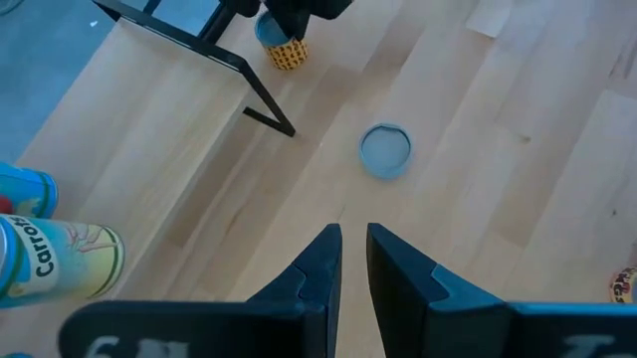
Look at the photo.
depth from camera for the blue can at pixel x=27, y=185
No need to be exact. ~30 centimetres
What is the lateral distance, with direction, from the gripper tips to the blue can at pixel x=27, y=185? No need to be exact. Left by 29 centimetres
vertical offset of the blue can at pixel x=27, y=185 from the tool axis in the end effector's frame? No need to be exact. Down by 5 centimetres
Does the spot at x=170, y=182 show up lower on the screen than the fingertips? No
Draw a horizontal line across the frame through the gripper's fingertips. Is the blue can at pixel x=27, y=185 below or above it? Above
